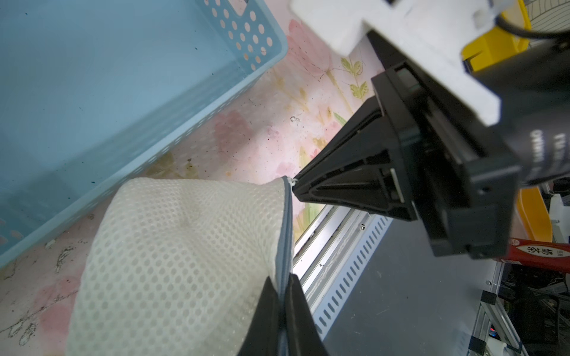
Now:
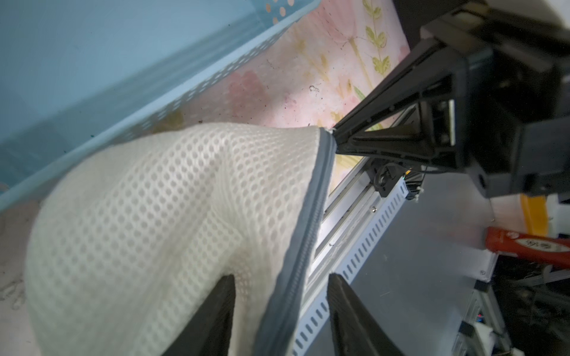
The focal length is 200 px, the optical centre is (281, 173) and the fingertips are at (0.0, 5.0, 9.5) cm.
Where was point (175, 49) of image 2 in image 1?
[165, 100]
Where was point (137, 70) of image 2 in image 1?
[132, 121]
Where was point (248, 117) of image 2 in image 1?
[233, 152]
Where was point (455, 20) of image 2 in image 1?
[397, 79]
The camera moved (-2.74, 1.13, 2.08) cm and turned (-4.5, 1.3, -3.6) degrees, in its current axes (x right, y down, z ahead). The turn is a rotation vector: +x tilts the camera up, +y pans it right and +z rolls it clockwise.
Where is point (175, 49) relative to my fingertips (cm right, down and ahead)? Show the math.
Match in image 1: (165, 100)
Lens distortion: small, but non-square pixels can throw off triangulation
Depth by eye ~ 20.2 cm
Right of the camera ~ -10.7 cm
Down from the camera ~ -11.7 cm
From the fingertips = (right, down, depth) - fingertips = (-10.7, -11.7, 20.2) - (0.0, 5.0, 9.5) = (-10.7, -16.7, 10.7) cm
If I closed now, would that point be between the fingertips? no
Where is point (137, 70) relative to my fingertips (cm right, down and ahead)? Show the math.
Match in image 1: (132, 121)
Lens distortion: small, but non-square pixels can throw off triangulation
Depth by eye ~ 18.7 cm
Right of the camera ~ -13.5 cm
Down from the camera ~ -9.0 cm
From the fingertips = (right, down, depth) - fingertips = (-13.5, -9.0, 18.7) - (0.0, 5.0, 9.5) = (-13.5, -14.0, 9.2) cm
If I closed now, would that point be between the fingertips? no
